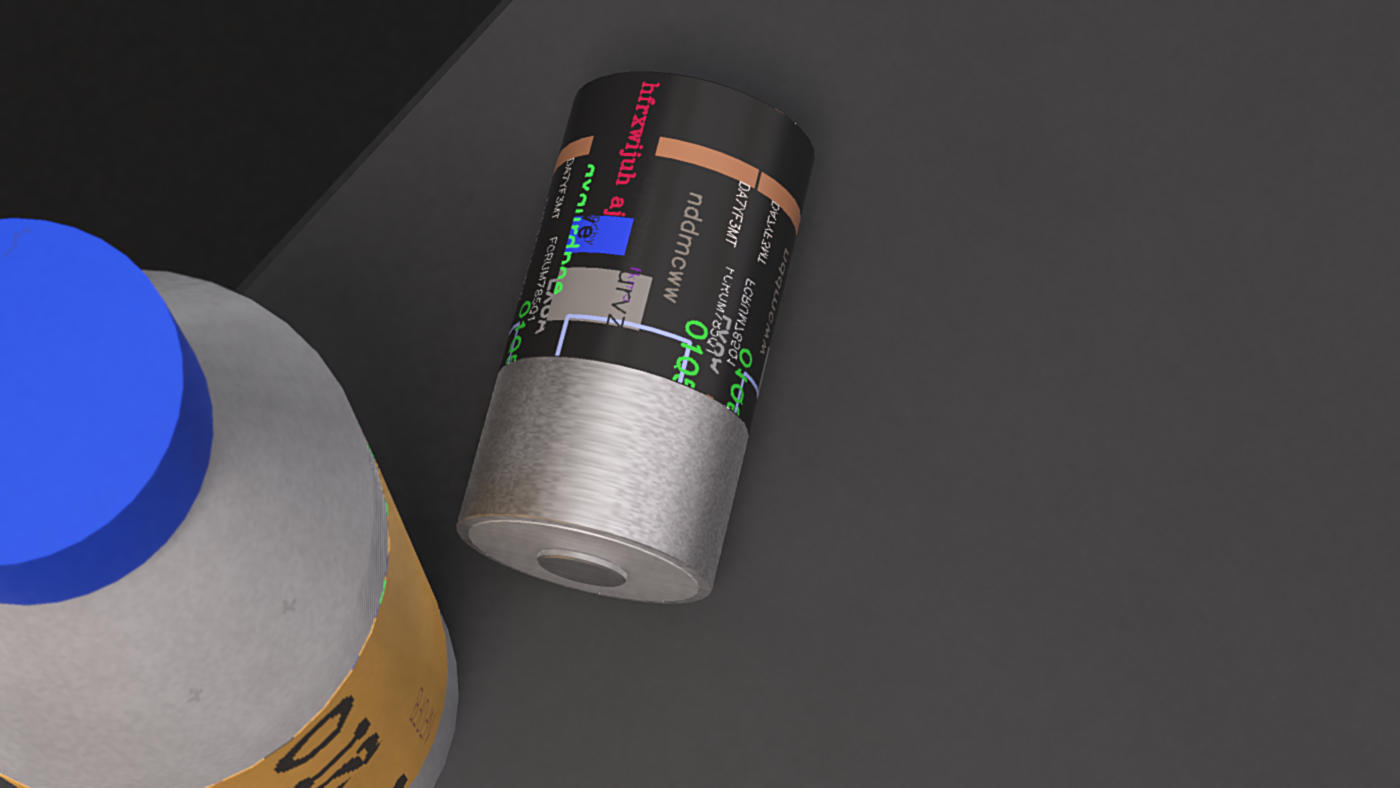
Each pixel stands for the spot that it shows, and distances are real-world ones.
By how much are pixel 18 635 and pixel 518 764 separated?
0.112m

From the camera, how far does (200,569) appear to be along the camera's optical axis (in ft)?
0.709

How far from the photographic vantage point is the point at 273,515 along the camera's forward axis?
0.222 meters

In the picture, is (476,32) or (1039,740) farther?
(476,32)

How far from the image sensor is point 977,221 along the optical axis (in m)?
0.340

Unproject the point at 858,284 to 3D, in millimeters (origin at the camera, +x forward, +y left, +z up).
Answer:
(337, -22, 15)

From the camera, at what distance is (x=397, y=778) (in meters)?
0.291

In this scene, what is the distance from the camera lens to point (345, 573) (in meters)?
0.232

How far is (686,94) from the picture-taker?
310 mm

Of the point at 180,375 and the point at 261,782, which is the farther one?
the point at 261,782

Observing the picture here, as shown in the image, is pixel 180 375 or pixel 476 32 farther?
pixel 476 32

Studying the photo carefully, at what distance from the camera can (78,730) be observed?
0.731 ft

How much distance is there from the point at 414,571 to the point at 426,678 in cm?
1.8

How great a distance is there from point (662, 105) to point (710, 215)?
0.016 meters

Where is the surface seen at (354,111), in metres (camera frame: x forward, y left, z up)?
(0.878, 0.124, 0.101)

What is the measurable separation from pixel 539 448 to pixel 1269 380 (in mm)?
103

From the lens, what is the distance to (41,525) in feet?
0.644

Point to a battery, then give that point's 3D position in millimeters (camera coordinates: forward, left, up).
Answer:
(640, 339), at (300, 7, 7)
